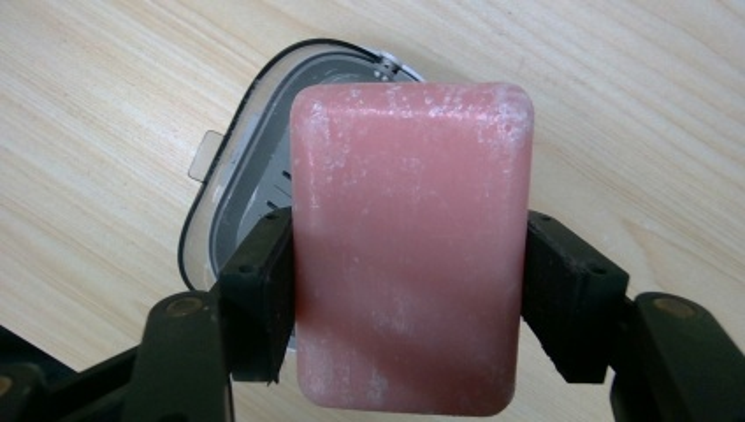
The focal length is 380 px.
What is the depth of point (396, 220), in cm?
7.9
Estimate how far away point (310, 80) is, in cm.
16.1
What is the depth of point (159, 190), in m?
0.217
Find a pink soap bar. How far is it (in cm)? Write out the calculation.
Pixel: (412, 150)
Opposite edges: (296, 248), (522, 248)
Size in the image = 522 - 296 = 226 px
Actual size ≈ 4.9 cm
Distance from the camera = focal length × actual size / size in the image = 380 × 4.9 / 226 = 8.2 cm
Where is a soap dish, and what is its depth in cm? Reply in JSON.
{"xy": [241, 159], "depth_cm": 17.0}
